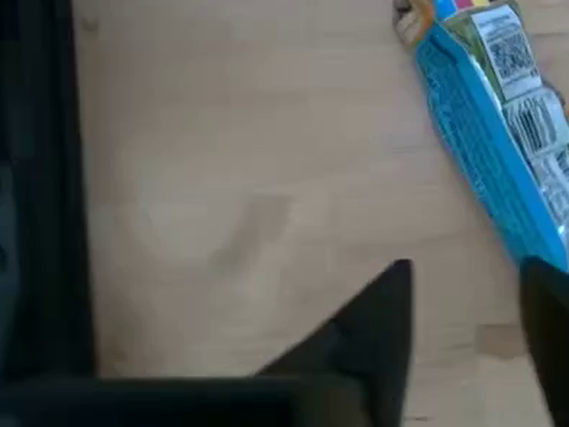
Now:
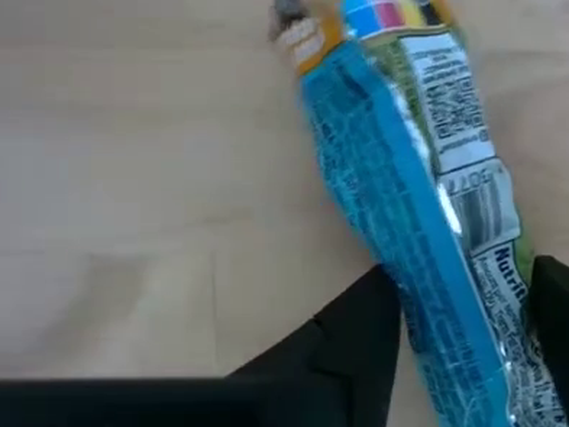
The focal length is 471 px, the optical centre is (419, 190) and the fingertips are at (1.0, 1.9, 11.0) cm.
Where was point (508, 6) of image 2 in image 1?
[533, 4]
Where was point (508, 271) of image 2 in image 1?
[567, 167]
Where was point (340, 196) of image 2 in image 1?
[441, 123]
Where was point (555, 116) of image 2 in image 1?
out of view
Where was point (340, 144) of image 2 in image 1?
[439, 88]
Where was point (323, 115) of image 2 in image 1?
[427, 71]
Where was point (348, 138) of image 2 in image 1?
[443, 84]
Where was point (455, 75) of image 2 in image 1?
[511, 34]
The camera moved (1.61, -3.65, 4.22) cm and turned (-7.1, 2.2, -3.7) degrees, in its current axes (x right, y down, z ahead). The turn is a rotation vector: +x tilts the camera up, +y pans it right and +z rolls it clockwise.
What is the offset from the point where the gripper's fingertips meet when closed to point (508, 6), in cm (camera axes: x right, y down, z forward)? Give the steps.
Match in image 1: (533, 4)
Lens distortion: small
With the camera's turn undone = (533, 4) rotated by (7.1, -2.2, 3.7) degrees = (534, -57)
Disparity in y = -57 - 6 = -63 px
Pixels from centre = -57 - 190 = -247 px
Depth = (focal length · move down - pixels from centre · move ahead) / disparity = (471 · (-3.65) - (-247) · 4.22) / (-63) = (-1719.15 - (-1042.34)) / (-63) = -676.81 / (-63) = 10.7 cm
Right of the camera = (x - centre x) · depth / focal length = (508 - 419) · 10.7 / 471 = 2.0 cm
Down from the camera = (y - centre y) · depth / focal length = (6 - 190) · 10.7 / 471 = -4.2 cm
From the fingertips = (right, down, depth) - fingertips = (2.0, -4.2, 10.7) - (1.0, 1.9, 11.0) = (1.0, -6.1, -0.3) cm
Between the fingers? no
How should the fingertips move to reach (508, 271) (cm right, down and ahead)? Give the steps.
Match in image 1: (567, 167)
Lens distortion: small
With the camera's turn undone = (567, 167) rotated by (7.1, -2.2, 3.7) degrees = (552, 118)
Disparity in y = 118 - 271 = -153 px
Pixels from centre = 118 - 190 = -72 px
Depth = (focal length · move down - pixels from centre · move ahead) / disparity = (471 · (-3.65) - (-72) · 4.22) / (-153) = (-1719.15 - (-303.84)) / (-153) = -1415.31 / (-153) = 9.3 cm
Right of the camera = (x - centre x) · depth / focal length = (508 - 419) · 9.3 / 471 = 1.8 cm
Down from the camera = (y - centre y) · depth / focal length = (271 - 190) · 9.3 / 471 = 1.6 cm
From the fingertips = (right, down, depth) - fingertips = (1.8, 1.6, 9.3) - (1.0, 1.9, 11.0) = (0.8, -0.3, -1.7) cm
Between the fingers? yes
